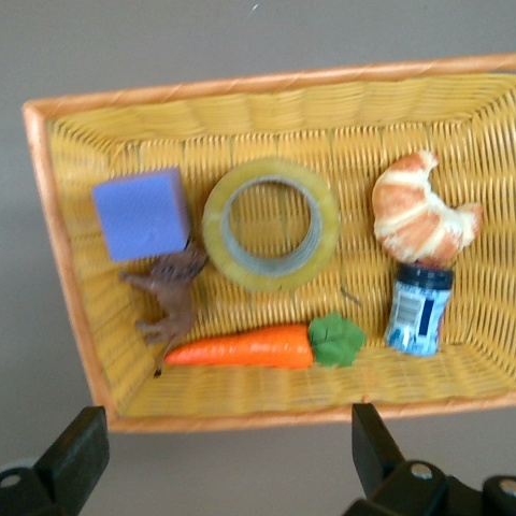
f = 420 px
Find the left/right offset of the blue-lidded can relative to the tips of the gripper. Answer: right: 15.2 cm
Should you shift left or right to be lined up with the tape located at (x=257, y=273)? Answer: right
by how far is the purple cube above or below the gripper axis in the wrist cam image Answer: up: 8.2 cm
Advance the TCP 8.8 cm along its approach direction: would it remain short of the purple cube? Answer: yes
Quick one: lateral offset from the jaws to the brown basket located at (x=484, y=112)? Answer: right: 19.8 cm
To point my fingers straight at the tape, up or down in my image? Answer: up
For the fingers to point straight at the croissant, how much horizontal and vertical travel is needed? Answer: right: 14.2 cm, up: 6.5 cm
